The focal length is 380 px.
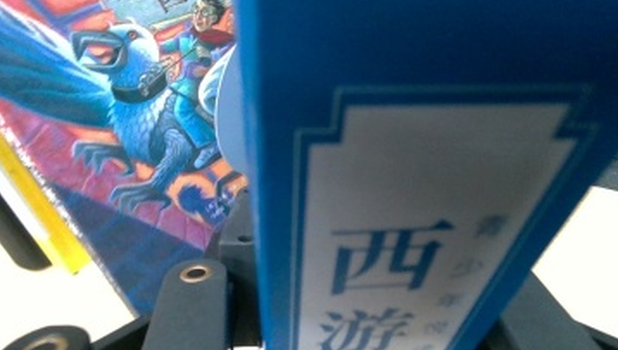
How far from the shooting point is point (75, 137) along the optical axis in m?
0.164

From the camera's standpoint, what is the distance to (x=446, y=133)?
0.037 metres

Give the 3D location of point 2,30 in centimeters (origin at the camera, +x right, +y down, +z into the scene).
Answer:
(-11.7, -5.6, 14.0)

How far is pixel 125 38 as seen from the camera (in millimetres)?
179

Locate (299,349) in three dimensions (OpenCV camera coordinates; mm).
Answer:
(-2, 29, 62)

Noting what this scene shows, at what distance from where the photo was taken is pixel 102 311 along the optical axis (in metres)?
0.230

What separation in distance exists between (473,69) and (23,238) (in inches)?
11.14

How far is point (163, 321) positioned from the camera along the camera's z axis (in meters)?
0.061

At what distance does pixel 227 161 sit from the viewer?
233mm

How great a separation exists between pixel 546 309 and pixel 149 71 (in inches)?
7.57

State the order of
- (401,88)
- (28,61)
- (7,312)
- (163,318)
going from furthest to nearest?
1. (7,312)
2. (28,61)
3. (163,318)
4. (401,88)

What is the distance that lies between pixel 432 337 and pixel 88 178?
0.167 m

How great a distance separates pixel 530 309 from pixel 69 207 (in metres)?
0.178

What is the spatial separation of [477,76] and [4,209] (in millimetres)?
268

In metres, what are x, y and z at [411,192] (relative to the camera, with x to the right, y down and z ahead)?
(0.011, 0.002, 0.042)

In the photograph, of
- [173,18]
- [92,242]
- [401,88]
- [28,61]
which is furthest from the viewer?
[173,18]

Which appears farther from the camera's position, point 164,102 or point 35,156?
point 164,102

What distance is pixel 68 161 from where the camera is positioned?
16.3cm

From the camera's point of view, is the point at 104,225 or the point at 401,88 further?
the point at 104,225

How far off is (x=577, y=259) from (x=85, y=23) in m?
0.341

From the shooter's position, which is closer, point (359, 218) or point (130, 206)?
point (359, 218)

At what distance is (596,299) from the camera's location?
251 mm

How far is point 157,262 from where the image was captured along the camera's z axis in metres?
0.205
